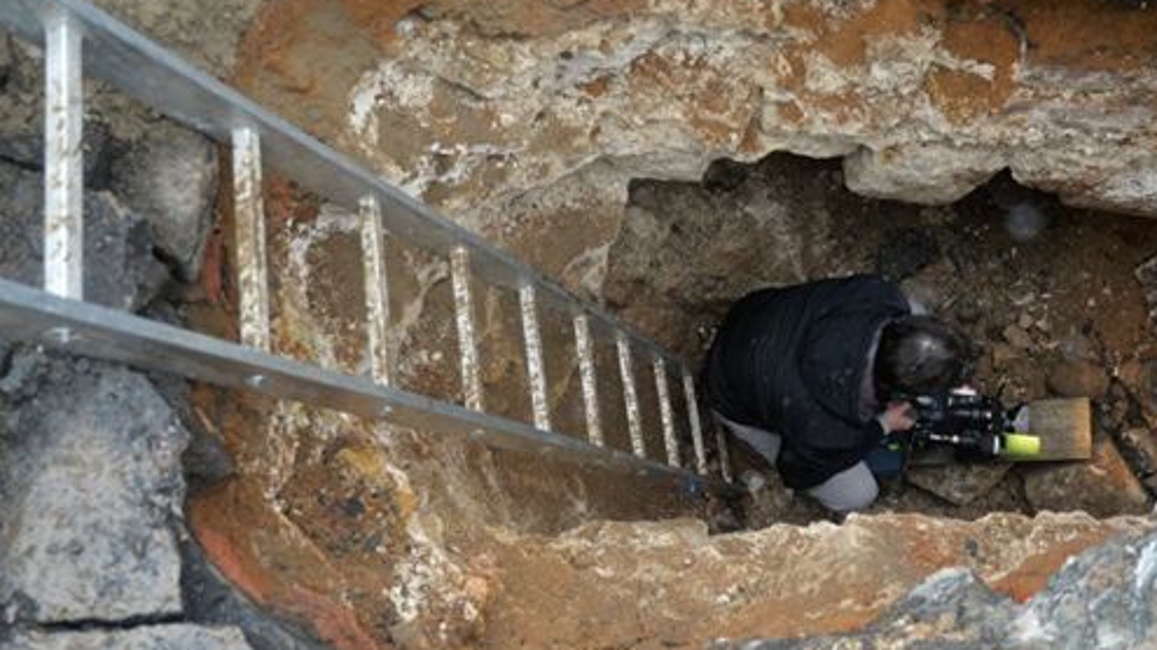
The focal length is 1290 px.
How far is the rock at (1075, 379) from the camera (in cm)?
592.2
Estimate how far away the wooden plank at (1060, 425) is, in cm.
577.3
